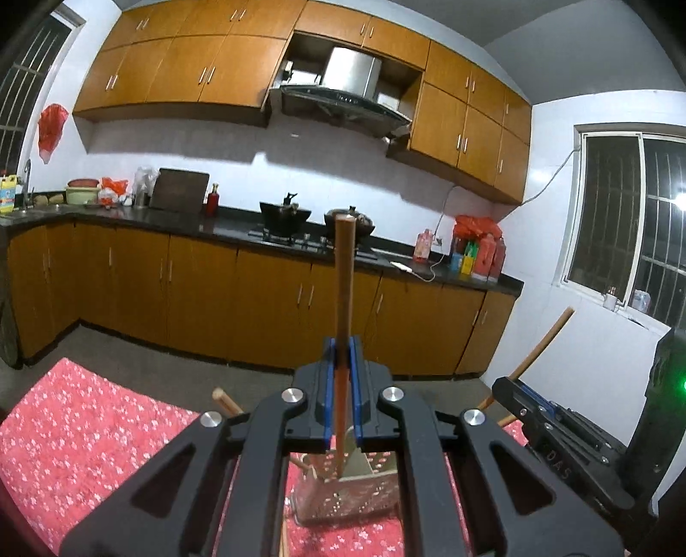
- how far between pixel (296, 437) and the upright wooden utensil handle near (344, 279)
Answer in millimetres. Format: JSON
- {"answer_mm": 56}
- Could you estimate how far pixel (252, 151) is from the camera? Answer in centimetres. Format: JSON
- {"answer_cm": 161.3}
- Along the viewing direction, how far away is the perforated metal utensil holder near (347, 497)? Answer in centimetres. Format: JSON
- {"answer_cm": 20.1}
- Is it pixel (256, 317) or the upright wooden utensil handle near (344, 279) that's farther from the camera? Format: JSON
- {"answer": "pixel (256, 317)"}
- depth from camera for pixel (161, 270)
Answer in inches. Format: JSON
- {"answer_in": 45.5}
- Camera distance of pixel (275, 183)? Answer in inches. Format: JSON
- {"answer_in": 67.1}
